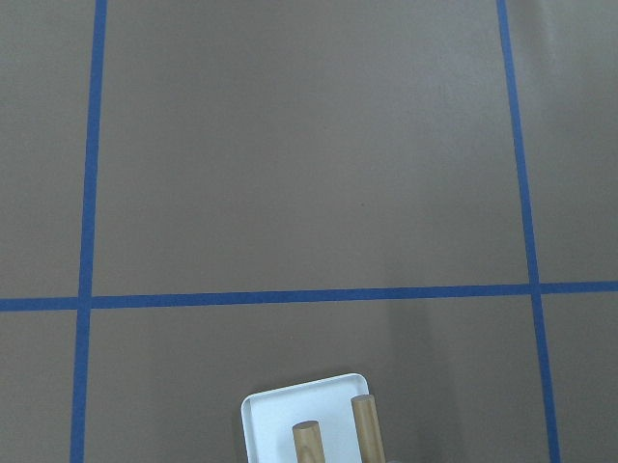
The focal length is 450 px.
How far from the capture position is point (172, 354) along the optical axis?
14.38 inches

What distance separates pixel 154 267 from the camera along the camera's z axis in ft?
1.23

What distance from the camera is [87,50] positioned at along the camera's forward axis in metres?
0.40

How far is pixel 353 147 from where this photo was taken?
42.1 cm

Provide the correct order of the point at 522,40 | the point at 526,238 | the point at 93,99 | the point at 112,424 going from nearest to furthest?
the point at 112,424
the point at 93,99
the point at 526,238
the point at 522,40

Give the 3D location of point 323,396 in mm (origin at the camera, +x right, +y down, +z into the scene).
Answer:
(12, 136, 376)

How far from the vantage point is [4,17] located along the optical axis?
1.292 ft

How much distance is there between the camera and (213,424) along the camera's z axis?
14.19 inches

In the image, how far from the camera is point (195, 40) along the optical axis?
0.42m

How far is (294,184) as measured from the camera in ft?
1.33

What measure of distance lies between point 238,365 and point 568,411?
0.987ft

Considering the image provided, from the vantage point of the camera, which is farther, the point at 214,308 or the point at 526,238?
the point at 526,238

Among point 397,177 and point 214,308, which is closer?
point 214,308

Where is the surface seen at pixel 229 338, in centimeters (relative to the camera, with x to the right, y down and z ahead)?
(-6.7, 8.7, 37.4)

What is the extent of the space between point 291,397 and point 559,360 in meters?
0.25

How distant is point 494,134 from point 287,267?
0.25m

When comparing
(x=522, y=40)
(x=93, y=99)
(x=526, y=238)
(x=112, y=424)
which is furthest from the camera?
(x=522, y=40)

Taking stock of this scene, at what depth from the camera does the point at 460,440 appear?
1.271 feet

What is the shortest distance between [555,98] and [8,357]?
1.821 ft

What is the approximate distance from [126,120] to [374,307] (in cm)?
27.3

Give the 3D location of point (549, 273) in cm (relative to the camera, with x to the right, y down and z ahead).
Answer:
(22.9, 3.8, 42.8)

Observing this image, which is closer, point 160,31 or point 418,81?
point 160,31

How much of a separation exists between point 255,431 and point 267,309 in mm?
98
